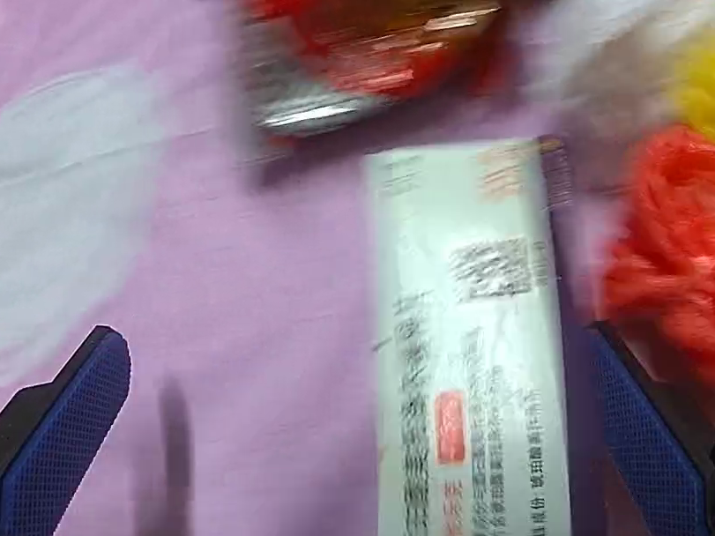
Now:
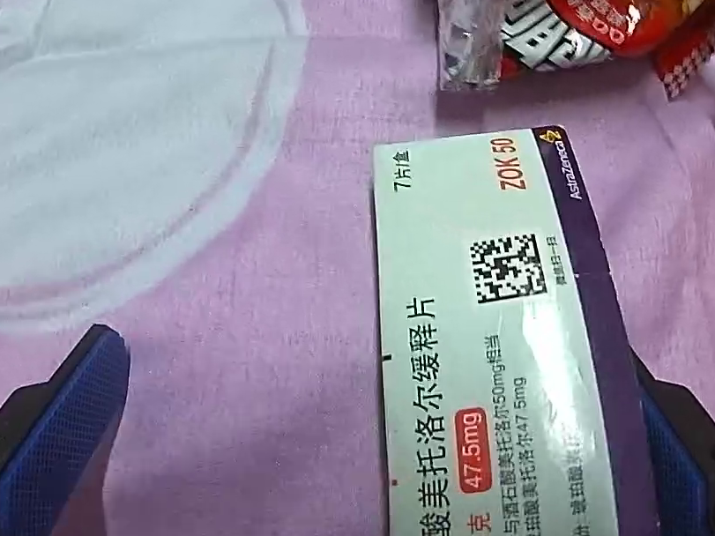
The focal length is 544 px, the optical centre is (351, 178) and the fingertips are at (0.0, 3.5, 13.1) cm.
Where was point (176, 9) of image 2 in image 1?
[75, 135]
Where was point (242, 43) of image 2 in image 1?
[116, 157]
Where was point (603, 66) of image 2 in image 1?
[397, 110]
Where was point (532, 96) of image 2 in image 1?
[343, 153]
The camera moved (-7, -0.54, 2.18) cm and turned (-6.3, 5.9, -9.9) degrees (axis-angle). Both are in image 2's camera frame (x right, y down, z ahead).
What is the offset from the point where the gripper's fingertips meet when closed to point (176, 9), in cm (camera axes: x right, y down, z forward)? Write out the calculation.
Same point in image 1: (75, 135)
Lens distortion: too large to triangulate
Depth ≈ 17.1 cm
Right of the camera ≈ -5.9 cm
Down from the camera ≈ -5.7 cm
From the fingertips = (right, down, depth) - fingertips = (-5.9, -5.7, 17.1) - (0.0, 3.5, 13.1) = (-5.9, -9.2, 4.0) cm
Would closing now pinch that exact spot? no
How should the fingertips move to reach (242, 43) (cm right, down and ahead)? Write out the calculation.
Same point in image 1: (116, 157)
Lens distortion: too large to triangulate
Depth ≈ 16.1 cm
Right of the camera ≈ -3.3 cm
Down from the camera ≈ -4.2 cm
From the fingertips = (right, down, depth) - fingertips = (-3.3, -4.2, 16.1) - (0.0, 3.5, 13.1) = (-3.3, -7.7, 3.0) cm
Would closing now pinch that exact spot? no
